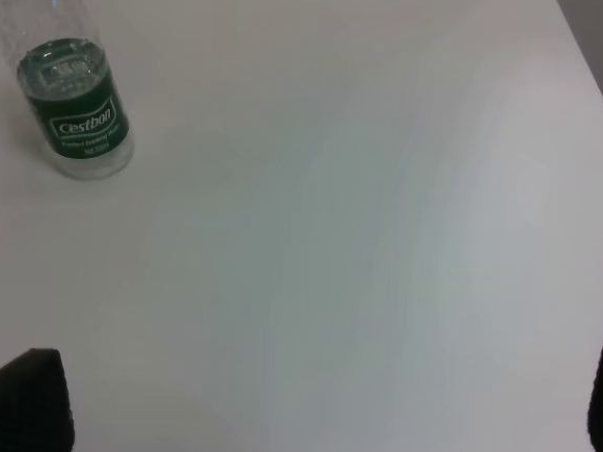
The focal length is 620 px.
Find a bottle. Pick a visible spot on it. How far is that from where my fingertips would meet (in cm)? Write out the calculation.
Where the fingertips would meet: pixel (339, 407), depth ≈ 12.0 cm
Bottle: pixel (46, 30), depth ≈ 33.0 cm
Ahead = object depth − fingertip depth = 33.0 − 12.0 = 21.0 cm
Right of the fingertips ≈ -14.5 cm
Down from the fingertips ≈ -14.3 cm
Distance = √(ahead² + right² + down²) = √(21.0² + (-14.5)² + (-14.3)²) = 29.3 cm
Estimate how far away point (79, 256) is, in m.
0.389
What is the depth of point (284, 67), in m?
0.504
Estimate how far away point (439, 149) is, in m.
0.454
